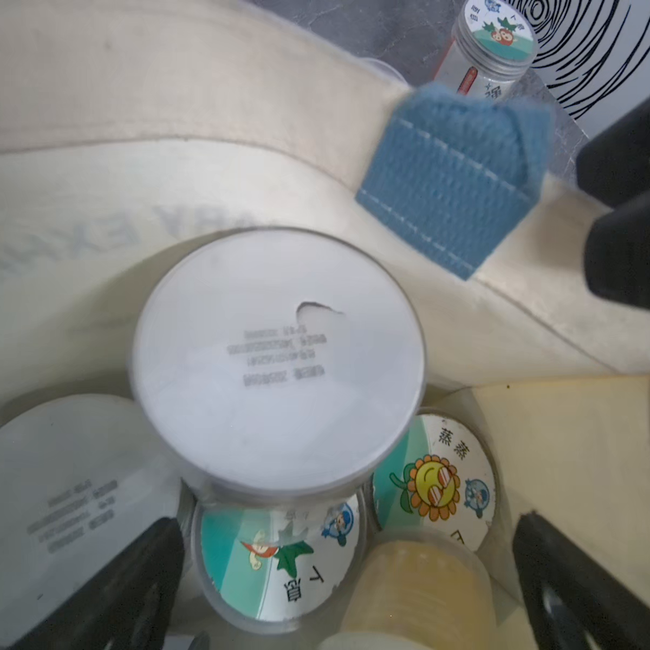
From the wrist camera's view, on which side of the gripper, left or right, could another object sit while sharing the white-lidded seed jar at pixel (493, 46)'s side? Right
The white-lidded seed jar would vanish from the frame earliest under a pan in which direction, right or left? Left
